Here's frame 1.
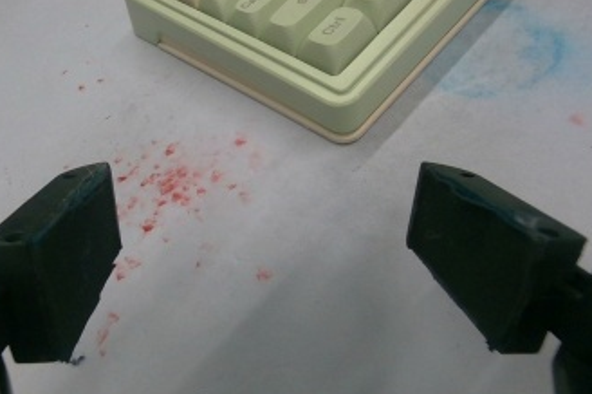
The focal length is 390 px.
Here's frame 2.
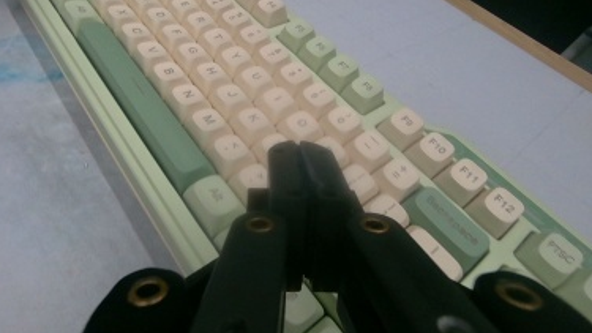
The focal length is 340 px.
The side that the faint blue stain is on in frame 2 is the left.
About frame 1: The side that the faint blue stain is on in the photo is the right.
